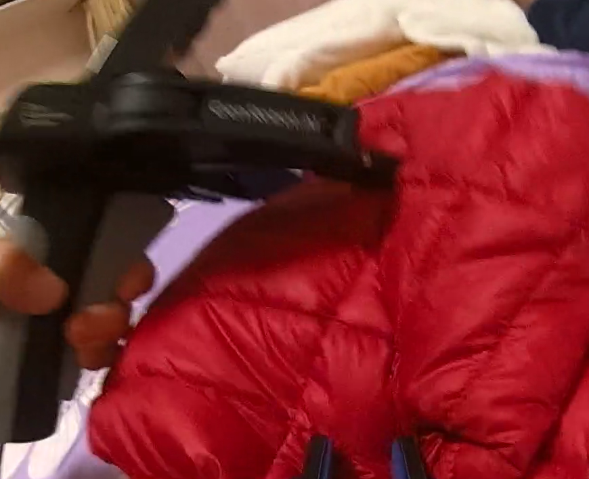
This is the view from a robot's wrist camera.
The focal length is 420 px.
nearest pick (the surface at (74,460), the surface at (569,253)): The surface at (569,253)
the surface at (70,296) distance from viewpoint: 131 millimetres
the surface at (263,12) camera distance: 1319 millimetres
distance between the surface at (263,12) and the surface at (70,296): 1442 millimetres
